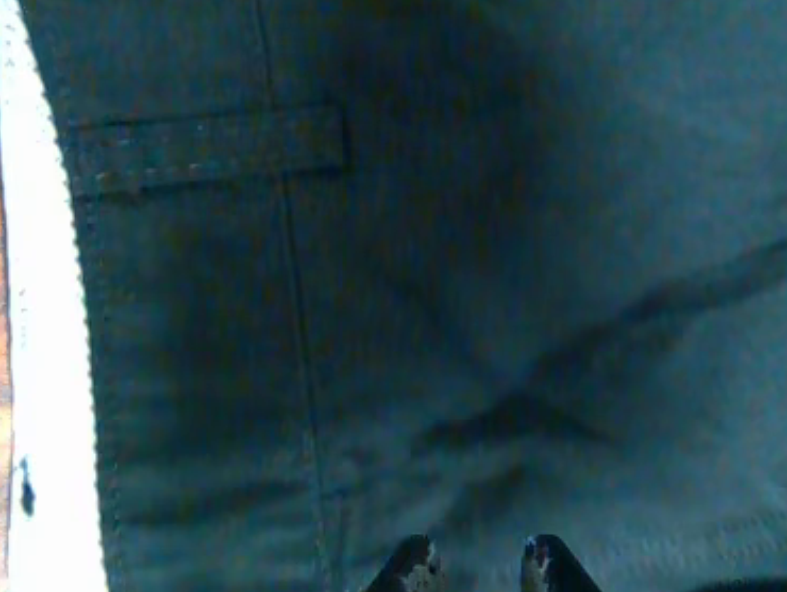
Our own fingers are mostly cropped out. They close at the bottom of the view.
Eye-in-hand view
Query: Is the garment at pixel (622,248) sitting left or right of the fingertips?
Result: Right.
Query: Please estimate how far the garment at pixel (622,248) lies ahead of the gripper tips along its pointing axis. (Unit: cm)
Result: It's 8.1 cm.
